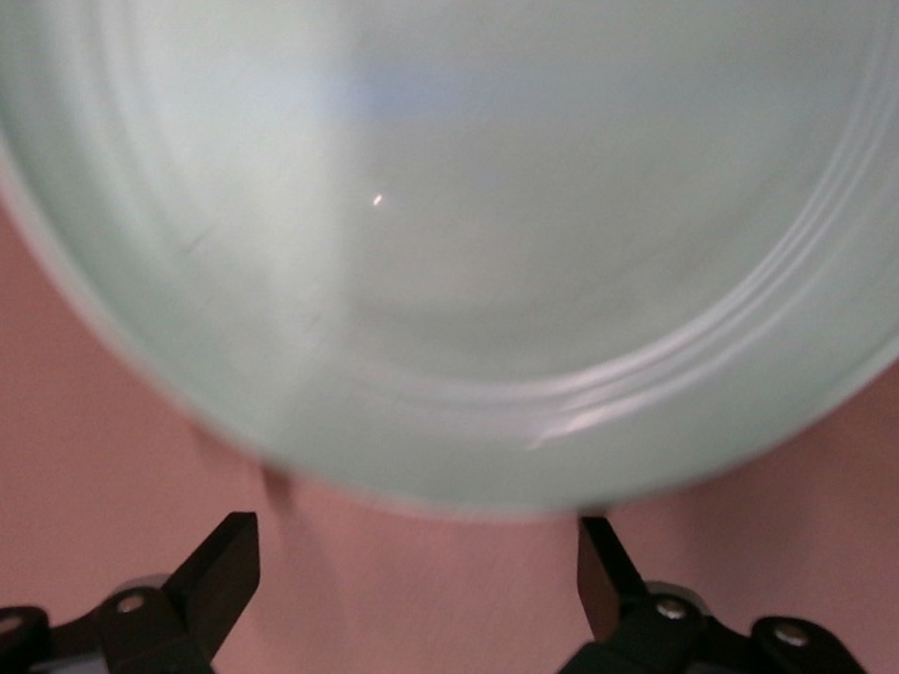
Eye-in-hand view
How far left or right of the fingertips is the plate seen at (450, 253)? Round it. Right: 1 cm.
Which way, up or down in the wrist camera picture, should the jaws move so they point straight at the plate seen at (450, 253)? Up.
